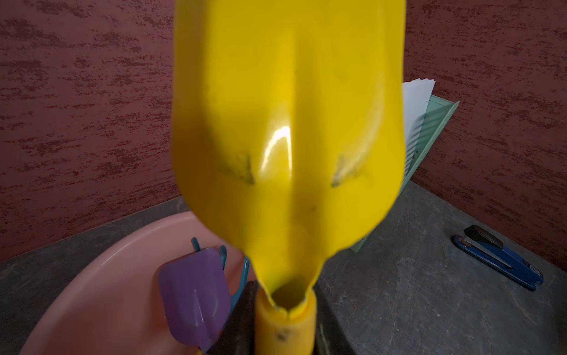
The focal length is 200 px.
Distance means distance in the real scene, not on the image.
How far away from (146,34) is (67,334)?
0.38 meters

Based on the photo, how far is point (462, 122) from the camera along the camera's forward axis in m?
0.58

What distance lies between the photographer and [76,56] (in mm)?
288

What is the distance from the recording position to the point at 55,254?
356mm

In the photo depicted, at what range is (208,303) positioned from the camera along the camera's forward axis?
0.749 feet

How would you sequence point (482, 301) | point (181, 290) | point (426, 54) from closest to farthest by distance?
point (181, 290) < point (482, 301) < point (426, 54)

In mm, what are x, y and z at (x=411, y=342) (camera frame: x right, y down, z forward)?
(217, 258, 331)

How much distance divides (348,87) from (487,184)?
776 mm

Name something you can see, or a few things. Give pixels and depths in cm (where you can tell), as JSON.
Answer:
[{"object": "blue fork", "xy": [244, 277]}, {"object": "purple scoop", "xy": [197, 295], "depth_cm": 22.7}, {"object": "dark blue stapler", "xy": [496, 258], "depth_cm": 46.8}, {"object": "yellow scoop", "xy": [288, 122], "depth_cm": 5.5}]

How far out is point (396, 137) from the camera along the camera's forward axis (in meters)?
0.07

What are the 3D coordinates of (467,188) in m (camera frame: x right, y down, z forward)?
(0.572, 0.035, 0.610)

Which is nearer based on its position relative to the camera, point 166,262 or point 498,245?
point 166,262

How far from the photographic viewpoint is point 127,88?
345 millimetres

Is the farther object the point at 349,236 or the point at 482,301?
the point at 482,301

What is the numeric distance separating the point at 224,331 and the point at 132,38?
0.42 meters

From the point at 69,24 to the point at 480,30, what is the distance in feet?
2.76

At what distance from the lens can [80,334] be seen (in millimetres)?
166

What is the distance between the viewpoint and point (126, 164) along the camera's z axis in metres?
0.41
